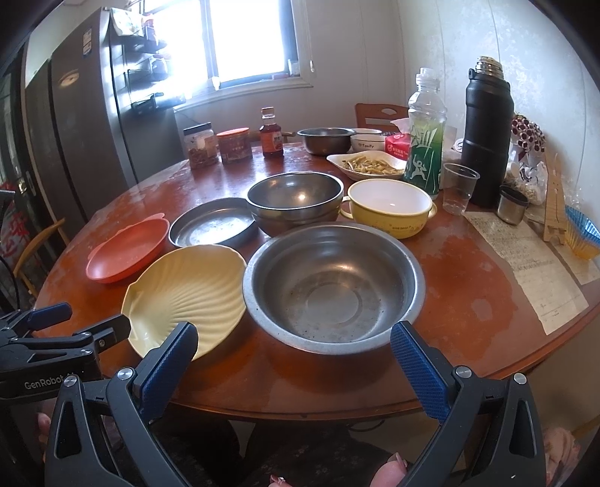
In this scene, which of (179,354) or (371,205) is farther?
(371,205)

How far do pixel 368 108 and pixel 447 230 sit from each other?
1.116 m

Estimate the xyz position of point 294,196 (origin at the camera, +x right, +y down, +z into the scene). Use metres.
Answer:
(-0.002, -0.080, 0.302)

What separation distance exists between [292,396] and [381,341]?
75mm

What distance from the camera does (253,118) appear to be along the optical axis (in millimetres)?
1268

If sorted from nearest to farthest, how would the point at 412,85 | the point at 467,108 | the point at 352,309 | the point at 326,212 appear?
the point at 352,309, the point at 326,212, the point at 467,108, the point at 412,85

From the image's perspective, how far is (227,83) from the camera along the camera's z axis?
1.161 m

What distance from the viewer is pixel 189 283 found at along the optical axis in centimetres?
23.6

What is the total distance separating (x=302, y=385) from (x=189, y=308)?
0.437 ft

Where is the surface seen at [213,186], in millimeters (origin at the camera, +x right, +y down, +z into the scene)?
(-186, -157, 482)

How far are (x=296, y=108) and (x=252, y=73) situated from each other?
402 millimetres

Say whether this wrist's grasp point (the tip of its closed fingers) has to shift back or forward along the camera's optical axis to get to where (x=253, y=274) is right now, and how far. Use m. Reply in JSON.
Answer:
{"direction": "forward", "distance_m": 0.056}

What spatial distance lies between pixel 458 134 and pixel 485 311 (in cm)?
102.2

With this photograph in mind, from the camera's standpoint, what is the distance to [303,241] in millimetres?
229

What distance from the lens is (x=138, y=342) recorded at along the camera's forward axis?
0.161m

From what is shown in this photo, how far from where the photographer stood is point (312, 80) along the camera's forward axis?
111.5cm

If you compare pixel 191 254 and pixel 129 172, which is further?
pixel 129 172

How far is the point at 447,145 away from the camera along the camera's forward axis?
1.168ft

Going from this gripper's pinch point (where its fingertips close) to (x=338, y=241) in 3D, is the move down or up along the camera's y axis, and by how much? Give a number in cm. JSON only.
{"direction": "up", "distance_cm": 5.2}

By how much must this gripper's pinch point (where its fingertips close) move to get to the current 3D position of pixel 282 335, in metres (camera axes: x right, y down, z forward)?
(-0.009, 0.013, 0.008)

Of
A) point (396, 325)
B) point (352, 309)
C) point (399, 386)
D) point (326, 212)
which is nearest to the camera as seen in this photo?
point (396, 325)

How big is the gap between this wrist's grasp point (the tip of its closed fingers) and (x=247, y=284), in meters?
0.062

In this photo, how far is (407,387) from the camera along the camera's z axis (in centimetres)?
13.6

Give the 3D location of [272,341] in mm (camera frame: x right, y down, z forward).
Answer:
(-20, 70, 182)

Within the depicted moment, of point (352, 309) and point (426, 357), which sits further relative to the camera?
point (352, 309)

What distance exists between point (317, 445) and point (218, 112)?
163.2 centimetres

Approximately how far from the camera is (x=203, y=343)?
0.574 ft
